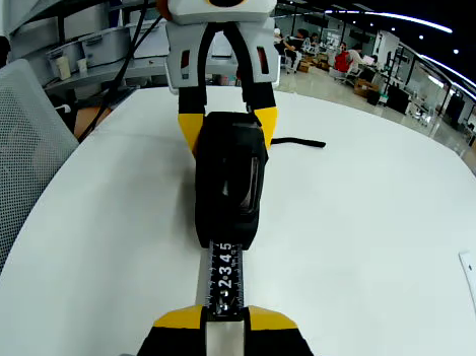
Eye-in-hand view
From where this photo was taken, how far away is the black numbered blade?
[1] 119 mm [2] 206 mm
[1] 119 mm
Quick check: width of the black numbered blade? In millimeters, please.
21 mm.
